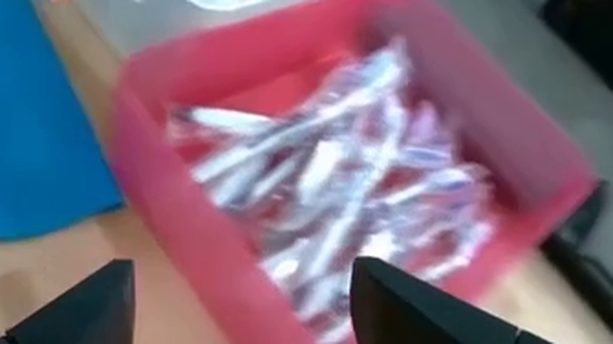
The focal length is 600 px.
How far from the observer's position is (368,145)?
37.4 centimetres

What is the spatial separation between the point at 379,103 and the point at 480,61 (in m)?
0.083

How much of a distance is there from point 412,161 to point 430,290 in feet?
0.995

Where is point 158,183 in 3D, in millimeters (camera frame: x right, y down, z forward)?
(-70, 6, 275)

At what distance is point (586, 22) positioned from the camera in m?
2.593

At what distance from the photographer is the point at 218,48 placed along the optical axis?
0.322 meters

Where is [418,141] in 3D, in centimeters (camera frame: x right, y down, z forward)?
(7.2, -2.0, 41.6)

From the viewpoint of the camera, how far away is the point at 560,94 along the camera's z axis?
7.927 ft

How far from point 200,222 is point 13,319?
0.093 metres

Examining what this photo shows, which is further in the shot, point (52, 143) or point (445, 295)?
point (52, 143)

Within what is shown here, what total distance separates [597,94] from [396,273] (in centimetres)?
269.7

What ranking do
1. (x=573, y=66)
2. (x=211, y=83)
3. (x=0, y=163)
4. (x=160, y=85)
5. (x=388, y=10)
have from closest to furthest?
(x=0, y=163) → (x=160, y=85) → (x=211, y=83) → (x=388, y=10) → (x=573, y=66)

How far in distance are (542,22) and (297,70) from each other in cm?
249.9

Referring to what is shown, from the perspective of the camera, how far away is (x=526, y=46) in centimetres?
249.7

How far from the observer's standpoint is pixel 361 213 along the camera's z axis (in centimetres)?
34.3

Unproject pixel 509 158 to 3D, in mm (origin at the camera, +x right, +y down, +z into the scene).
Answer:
(134, -9, 432)

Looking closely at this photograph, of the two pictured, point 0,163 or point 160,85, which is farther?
point 160,85

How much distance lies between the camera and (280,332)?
25.4cm

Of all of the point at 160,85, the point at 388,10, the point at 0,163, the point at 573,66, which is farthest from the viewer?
the point at 573,66

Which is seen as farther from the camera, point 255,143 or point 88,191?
point 255,143

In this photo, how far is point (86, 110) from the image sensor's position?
324 mm

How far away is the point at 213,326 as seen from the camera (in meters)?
0.291

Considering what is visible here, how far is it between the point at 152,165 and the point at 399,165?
17.3 cm
